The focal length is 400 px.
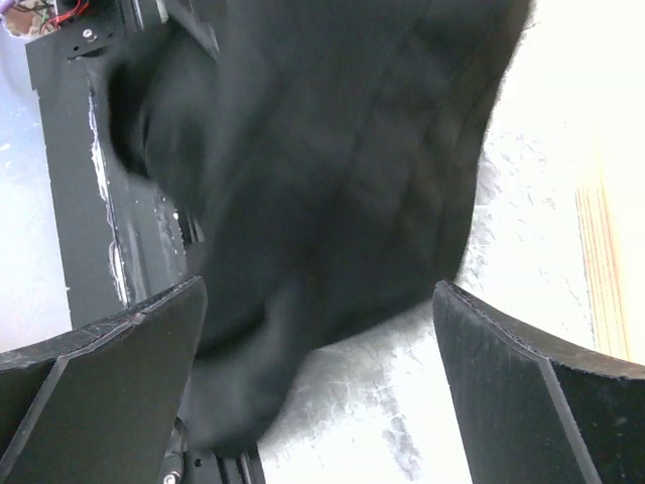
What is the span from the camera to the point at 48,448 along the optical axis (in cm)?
7.0

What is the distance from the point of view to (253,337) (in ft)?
0.918

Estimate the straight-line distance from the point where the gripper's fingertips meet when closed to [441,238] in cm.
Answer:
18.3

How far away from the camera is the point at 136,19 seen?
433 mm

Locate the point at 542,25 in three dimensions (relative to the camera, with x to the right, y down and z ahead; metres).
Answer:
(0.203, -0.205, 0.374)

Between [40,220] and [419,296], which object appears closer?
[419,296]

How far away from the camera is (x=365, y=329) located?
0.307 m

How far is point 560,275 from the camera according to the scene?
0.314 m

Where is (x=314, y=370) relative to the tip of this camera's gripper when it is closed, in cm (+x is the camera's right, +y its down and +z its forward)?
(-0.7, 8.6, 16.9)

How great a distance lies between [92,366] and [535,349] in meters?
0.092

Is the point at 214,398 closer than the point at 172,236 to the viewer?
Yes

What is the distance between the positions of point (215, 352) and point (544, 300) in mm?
256

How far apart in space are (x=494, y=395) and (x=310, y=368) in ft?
0.792

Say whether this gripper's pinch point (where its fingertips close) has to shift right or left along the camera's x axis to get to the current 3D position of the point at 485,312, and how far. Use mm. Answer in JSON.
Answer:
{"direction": "right", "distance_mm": 48}

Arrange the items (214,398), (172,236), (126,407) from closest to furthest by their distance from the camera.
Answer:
(126,407) → (214,398) → (172,236)

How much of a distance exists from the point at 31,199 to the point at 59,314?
124 mm

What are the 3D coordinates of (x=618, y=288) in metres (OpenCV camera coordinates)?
(0.224, 0.038, 0.304)

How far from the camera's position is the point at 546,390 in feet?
0.229

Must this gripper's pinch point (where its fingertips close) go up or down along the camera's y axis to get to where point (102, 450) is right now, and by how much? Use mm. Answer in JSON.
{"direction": "down", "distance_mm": 27}

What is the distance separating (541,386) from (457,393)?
5.4 centimetres

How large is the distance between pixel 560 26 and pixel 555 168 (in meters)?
0.147

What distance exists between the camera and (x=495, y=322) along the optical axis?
10.1 centimetres

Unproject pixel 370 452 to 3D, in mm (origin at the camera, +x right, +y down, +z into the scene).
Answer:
(30, 161, 298)

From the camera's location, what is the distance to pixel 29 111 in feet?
1.364

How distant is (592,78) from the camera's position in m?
0.354

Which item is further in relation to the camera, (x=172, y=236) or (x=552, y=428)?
(x=172, y=236)

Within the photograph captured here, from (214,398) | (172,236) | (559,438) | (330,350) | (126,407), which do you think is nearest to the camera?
(559,438)
